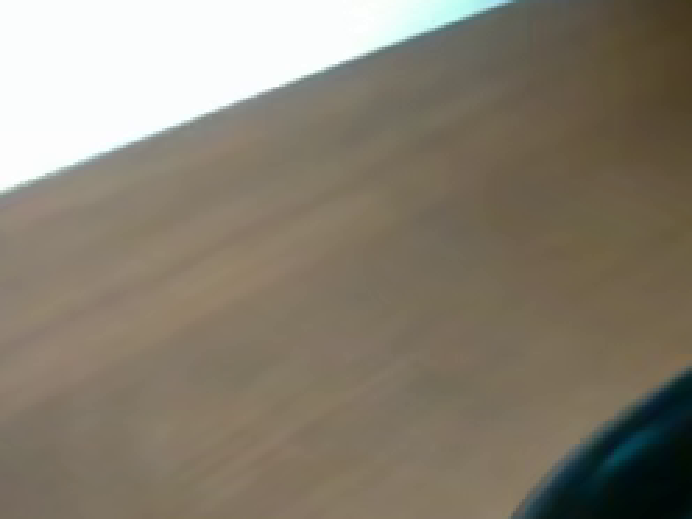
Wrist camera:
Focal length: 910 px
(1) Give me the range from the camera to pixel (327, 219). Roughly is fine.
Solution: 24 in
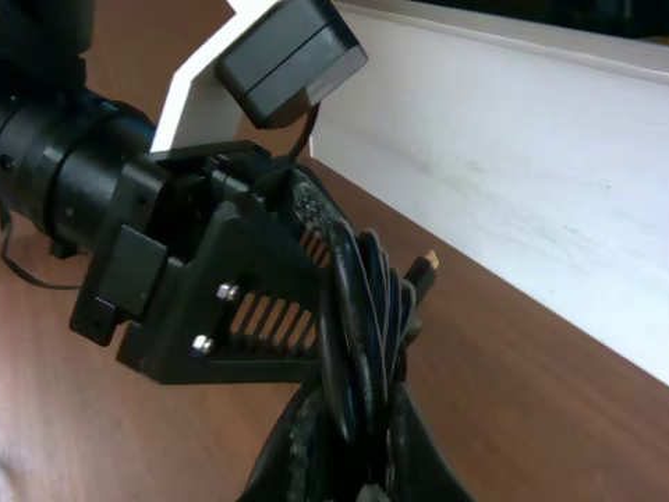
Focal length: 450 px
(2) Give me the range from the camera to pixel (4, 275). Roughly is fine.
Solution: 31 in
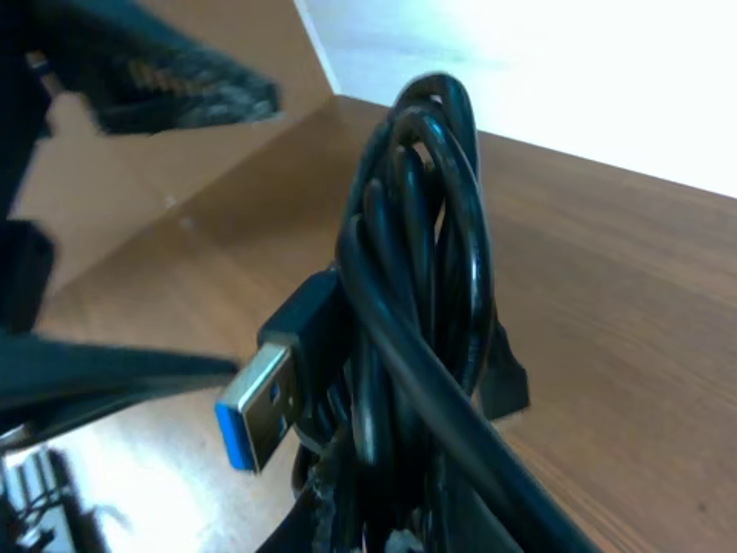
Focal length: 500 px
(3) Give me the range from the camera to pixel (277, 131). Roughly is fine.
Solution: 41 in
